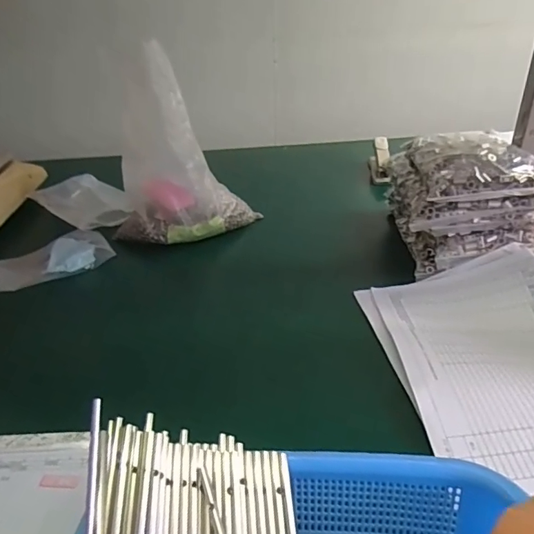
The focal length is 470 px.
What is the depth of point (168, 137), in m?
0.669
